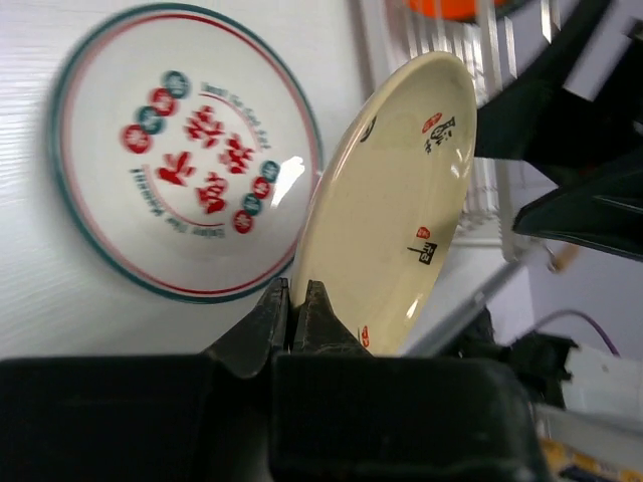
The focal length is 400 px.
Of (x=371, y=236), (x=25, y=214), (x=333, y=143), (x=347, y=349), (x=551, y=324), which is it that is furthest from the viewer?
(x=551, y=324)

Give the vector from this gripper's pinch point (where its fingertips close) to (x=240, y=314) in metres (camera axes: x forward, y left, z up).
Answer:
(0.183, 0.057, -0.042)

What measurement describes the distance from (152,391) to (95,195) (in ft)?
0.748

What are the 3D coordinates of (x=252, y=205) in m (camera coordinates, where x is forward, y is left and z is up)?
(0.311, 0.048, 0.031)

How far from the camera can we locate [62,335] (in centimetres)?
24.5

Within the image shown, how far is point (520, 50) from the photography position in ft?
2.113

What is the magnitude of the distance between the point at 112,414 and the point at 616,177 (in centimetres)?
20.8

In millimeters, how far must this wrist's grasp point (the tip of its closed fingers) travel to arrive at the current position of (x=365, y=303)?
68

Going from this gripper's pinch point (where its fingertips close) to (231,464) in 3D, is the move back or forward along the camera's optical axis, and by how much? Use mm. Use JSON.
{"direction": "back", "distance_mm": 91}

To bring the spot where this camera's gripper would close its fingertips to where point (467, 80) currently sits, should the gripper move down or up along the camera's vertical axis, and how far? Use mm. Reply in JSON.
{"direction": "up", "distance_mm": 86}

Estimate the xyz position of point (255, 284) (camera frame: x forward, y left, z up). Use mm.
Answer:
(295, 44, -30)

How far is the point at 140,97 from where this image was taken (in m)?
0.250

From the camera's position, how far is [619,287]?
0.672 m

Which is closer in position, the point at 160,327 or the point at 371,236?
the point at 371,236

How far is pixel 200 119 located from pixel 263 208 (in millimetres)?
82

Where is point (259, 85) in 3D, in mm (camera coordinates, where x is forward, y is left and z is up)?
(307, 42, 124)

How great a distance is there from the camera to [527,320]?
78.4 cm

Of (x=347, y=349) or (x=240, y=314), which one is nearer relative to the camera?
(x=347, y=349)

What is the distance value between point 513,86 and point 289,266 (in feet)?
0.647

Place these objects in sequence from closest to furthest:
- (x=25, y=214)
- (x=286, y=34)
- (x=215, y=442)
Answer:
(x=215, y=442), (x=25, y=214), (x=286, y=34)

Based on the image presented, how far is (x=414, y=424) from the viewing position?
0.030 metres

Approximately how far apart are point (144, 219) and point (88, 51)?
9.9cm

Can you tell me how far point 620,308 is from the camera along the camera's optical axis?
682 millimetres

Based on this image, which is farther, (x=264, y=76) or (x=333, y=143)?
(x=333, y=143)

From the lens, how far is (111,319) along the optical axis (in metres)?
0.263

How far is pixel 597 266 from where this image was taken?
2.248 ft

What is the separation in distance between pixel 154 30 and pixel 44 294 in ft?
0.580
